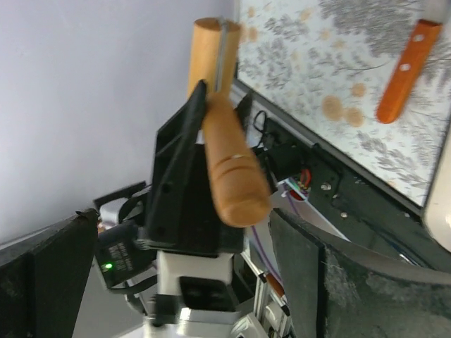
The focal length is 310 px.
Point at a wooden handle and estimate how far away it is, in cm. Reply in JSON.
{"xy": [425, 32], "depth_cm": 29.7}
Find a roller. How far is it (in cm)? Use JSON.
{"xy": [239, 186], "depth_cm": 15.5}
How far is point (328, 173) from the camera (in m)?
0.504
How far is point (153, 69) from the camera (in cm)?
66.4
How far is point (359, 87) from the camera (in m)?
0.401
